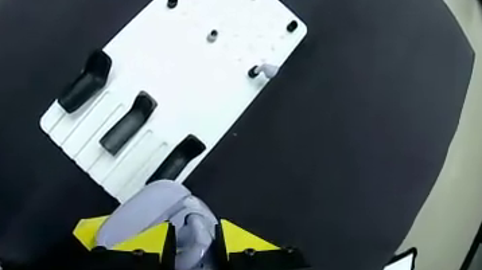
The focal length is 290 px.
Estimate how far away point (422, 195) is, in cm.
34.6
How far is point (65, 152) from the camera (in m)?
0.27
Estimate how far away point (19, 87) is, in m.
0.27
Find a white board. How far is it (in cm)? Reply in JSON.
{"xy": [198, 81], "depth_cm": 30.0}
